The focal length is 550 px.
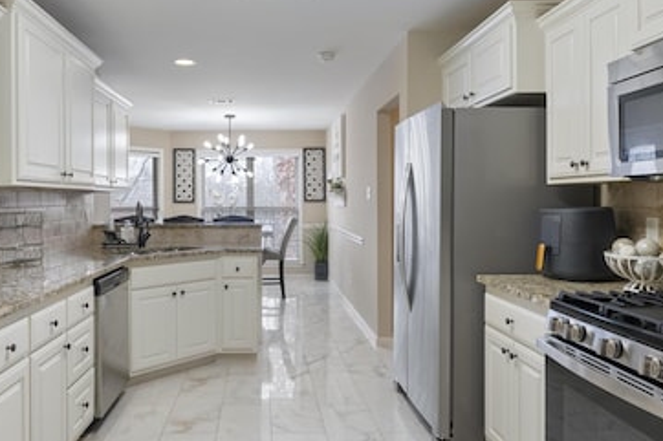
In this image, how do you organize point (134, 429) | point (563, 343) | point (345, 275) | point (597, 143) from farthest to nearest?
point (345, 275) > point (134, 429) > point (597, 143) > point (563, 343)

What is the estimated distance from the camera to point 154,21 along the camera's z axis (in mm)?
3425

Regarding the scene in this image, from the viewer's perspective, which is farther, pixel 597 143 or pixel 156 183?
pixel 156 183

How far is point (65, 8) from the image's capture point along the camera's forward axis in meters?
3.11

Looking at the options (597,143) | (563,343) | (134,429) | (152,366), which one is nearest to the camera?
(563,343)

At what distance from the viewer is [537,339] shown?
2232 millimetres

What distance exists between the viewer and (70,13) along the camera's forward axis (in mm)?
3214

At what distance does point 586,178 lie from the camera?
8.18ft

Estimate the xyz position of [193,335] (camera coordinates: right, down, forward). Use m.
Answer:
(-1.05, 0.86, 4.02)

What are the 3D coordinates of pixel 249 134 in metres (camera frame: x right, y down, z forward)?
(-1.39, -1.45, 9.00)

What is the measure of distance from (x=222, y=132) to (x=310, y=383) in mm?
6012

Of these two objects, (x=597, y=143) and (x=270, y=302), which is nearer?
(x=597, y=143)

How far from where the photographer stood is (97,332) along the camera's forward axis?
2.86m

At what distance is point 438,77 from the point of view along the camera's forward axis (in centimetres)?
393

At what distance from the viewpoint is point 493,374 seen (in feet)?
8.97

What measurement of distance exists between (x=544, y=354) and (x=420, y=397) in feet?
3.95

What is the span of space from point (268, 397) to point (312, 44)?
257cm

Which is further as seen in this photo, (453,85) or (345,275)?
(345,275)

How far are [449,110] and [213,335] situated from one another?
2508mm

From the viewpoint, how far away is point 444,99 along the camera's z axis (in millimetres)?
3901

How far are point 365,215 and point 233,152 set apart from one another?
350 centimetres

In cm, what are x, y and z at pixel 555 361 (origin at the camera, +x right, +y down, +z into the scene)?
(76, 48, 202)

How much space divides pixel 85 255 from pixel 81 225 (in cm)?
32
